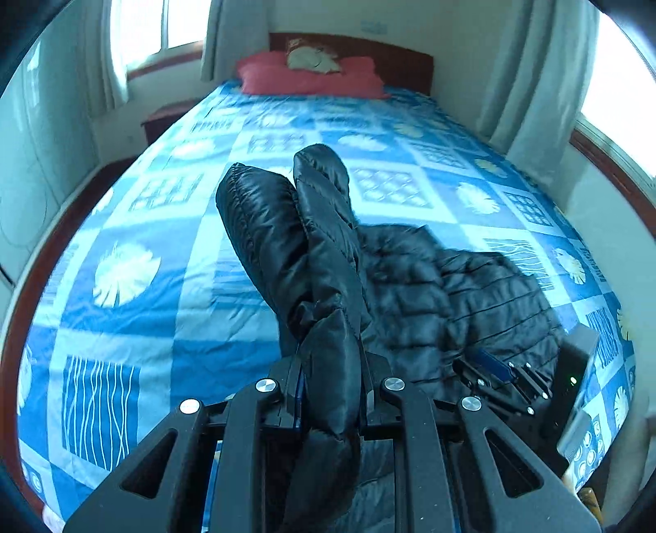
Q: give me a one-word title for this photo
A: Bedroom
Q: How far apart, point to point, are the point located at (308, 80) and the surface at (322, 82) (cm)? A rough figure will do. Don't use digits.
A: Seven centimetres.
Q: How far from the camera would you say the point located at (308, 80) is (cm)? A rough figure will do. Don't use digits.
A: One hundred three centimetres.
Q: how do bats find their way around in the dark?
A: Most bats use echolocation, making high-pitched calls and listening for the echoes.
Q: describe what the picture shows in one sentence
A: A black gripper holds up part of a dark quilted garment over a bed with a blue and white patterned cover, with pink bedding at the headboard and curtained windows on both sides.
Q: Find the depth of the blue patterned bedspread located at (123, 230). In cm, please. A rough figure will do. Don't use digits.
A: Thirty-four centimetres.
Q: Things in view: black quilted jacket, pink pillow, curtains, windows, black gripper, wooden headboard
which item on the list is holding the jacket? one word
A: Gripper
